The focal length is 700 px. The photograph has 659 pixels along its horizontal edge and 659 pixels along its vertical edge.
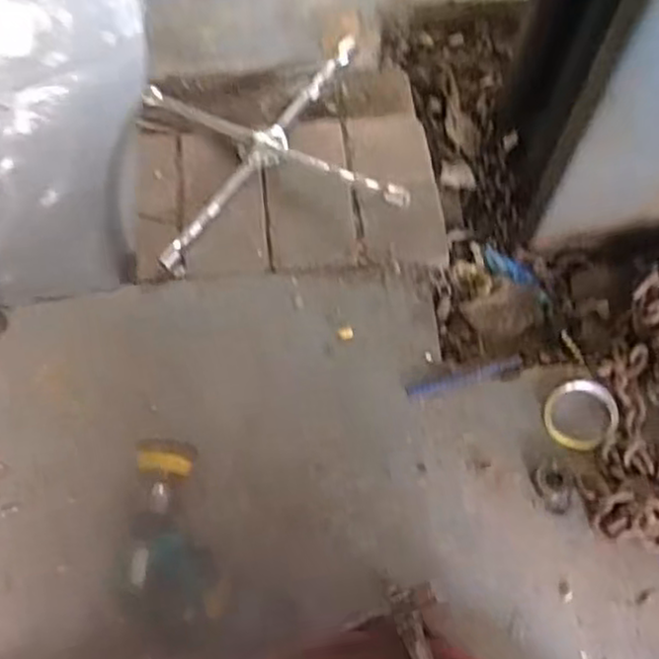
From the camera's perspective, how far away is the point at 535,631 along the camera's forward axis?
737 millimetres

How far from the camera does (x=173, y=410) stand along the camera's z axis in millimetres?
832

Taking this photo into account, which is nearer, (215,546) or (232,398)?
(215,546)

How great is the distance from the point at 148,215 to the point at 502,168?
19.58 inches

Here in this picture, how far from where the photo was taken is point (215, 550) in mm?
762

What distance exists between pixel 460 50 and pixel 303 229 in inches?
16.72

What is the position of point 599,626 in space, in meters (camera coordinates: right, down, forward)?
(0.291, 0.325, 0.740)

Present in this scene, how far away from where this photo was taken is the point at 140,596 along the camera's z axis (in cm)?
69.6

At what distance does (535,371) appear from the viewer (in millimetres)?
845

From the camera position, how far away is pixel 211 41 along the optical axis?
1106mm

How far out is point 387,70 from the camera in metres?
1.097

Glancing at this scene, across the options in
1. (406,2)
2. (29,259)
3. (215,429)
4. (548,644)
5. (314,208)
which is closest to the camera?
(29,259)

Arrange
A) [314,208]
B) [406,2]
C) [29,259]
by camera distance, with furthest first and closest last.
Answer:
[406,2], [314,208], [29,259]

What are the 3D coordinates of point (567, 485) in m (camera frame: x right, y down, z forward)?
(0.272, 0.182, 0.797)

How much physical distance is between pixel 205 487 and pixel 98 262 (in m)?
0.488

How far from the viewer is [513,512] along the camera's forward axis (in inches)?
31.14

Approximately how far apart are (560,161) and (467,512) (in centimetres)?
41.1

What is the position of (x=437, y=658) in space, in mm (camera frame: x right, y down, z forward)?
(111, 342, 696)

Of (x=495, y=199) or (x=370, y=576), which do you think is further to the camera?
(x=495, y=199)

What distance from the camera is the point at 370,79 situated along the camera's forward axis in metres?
1.074

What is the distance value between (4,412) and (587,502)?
692 millimetres

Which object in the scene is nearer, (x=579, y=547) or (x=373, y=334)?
(x=579, y=547)

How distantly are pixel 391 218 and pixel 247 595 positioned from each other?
19.83 inches
